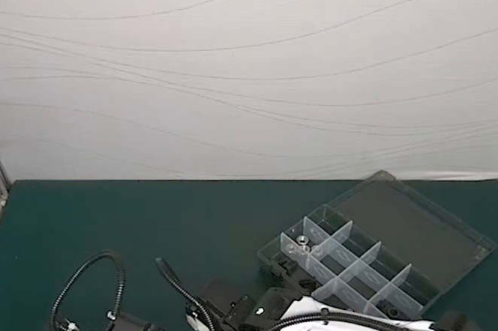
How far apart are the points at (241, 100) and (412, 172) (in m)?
0.43
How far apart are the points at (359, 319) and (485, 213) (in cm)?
74.5
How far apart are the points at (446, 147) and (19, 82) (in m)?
0.91
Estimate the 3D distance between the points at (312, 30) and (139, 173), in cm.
51.6
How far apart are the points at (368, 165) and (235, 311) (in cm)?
67.4
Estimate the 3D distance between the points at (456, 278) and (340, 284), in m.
0.23
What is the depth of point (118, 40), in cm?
101.0
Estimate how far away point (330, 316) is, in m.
0.61
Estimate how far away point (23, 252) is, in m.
1.14
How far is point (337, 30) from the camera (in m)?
0.99
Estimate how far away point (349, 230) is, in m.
1.11
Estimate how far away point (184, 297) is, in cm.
72.3
